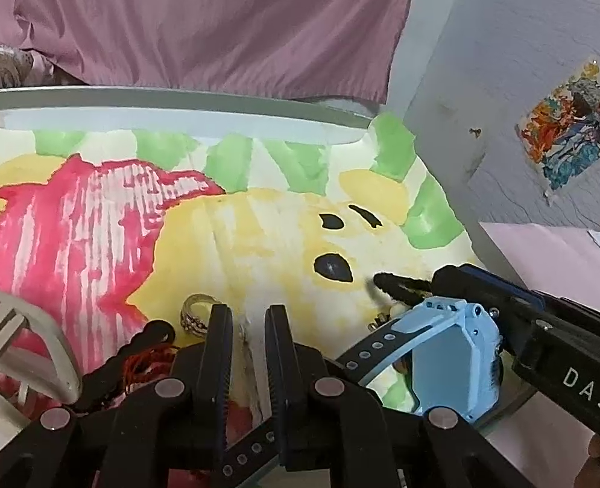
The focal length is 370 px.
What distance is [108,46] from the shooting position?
0.932 m

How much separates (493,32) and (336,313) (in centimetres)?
130.7

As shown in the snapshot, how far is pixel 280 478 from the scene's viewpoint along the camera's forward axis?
0.109m

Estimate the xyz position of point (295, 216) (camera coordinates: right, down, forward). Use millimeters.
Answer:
(-3, -17, 223)

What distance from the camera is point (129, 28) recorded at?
2.996 ft

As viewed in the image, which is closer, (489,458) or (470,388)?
(489,458)

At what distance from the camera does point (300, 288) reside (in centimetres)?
18.3

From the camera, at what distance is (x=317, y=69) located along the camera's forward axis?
1190 mm

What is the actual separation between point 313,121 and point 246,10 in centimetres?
93.7

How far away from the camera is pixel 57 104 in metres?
0.199

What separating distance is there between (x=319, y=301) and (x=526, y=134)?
1105 millimetres

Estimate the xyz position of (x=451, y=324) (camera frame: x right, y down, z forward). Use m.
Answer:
(0.055, 0.029, 0.124)

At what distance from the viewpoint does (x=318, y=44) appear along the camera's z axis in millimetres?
1119

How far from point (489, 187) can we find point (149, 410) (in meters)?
1.263

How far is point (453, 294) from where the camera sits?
16.3 cm

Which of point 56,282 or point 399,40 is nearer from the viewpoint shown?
point 56,282

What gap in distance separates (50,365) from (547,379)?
6.13 inches

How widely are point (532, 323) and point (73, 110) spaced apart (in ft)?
0.922

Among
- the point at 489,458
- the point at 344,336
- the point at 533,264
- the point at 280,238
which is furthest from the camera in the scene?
the point at 533,264

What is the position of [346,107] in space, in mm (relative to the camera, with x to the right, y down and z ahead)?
(191, -525, 1365)

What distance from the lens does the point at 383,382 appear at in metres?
0.157

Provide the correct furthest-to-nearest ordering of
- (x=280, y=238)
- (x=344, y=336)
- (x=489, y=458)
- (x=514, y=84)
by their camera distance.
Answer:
(x=514, y=84)
(x=280, y=238)
(x=344, y=336)
(x=489, y=458)
